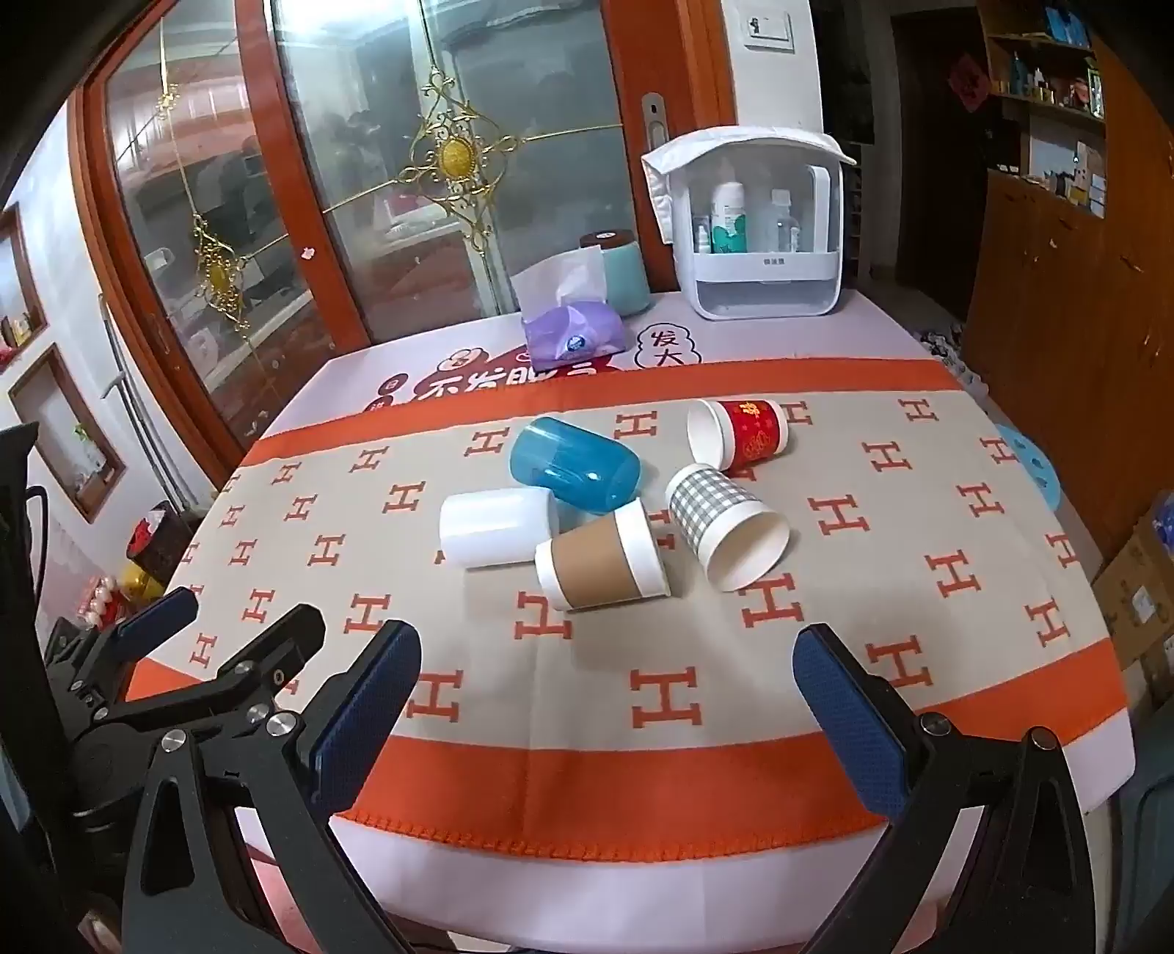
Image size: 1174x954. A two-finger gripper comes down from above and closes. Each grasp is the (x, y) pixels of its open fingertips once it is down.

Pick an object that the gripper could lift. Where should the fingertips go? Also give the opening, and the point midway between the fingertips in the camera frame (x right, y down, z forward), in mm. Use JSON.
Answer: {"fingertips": [[683, 547], [794, 522]], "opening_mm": 89, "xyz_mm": [101, 23, 326]}

